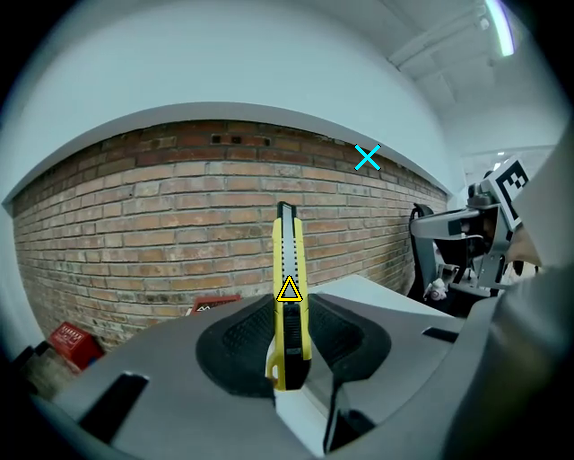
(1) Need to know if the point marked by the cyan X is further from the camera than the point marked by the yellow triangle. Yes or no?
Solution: Yes
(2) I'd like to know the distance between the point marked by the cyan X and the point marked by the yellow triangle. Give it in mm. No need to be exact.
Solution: 838
